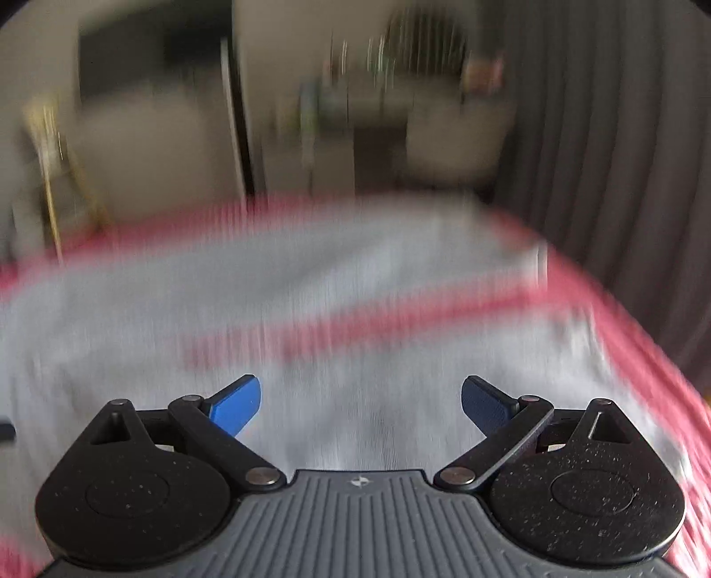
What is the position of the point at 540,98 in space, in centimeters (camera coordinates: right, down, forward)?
(68.9, -78.3, 96.3)

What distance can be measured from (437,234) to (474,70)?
1.421 meters

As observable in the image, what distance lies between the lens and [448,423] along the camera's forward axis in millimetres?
216

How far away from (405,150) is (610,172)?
0.825 metres

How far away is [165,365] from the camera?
0.254 m

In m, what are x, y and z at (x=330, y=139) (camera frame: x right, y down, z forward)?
(-0.121, -0.637, 1.198)

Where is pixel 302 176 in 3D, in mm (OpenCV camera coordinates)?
(-237, -510, 1272)

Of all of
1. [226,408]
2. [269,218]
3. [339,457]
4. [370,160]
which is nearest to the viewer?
[226,408]

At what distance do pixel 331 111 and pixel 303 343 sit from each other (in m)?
1.205

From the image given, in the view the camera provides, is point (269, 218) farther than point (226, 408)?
Yes

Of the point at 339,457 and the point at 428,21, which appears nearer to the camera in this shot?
the point at 339,457

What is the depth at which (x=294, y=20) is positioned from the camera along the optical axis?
1115 millimetres

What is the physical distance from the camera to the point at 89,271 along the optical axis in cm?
38.8

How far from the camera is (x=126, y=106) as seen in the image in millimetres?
1217

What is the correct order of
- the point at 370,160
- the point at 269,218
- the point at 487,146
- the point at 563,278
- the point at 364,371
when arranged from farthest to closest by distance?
the point at 370,160 > the point at 487,146 > the point at 269,218 > the point at 563,278 > the point at 364,371

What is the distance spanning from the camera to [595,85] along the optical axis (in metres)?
0.676

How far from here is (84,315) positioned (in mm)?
303

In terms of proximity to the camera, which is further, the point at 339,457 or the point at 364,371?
the point at 364,371

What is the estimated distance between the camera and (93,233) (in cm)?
146.8

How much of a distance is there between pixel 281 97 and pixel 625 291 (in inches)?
63.16

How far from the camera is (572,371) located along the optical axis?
0.246m

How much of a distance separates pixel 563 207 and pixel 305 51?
4.299 ft

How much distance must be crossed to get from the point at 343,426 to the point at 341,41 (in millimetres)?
1639
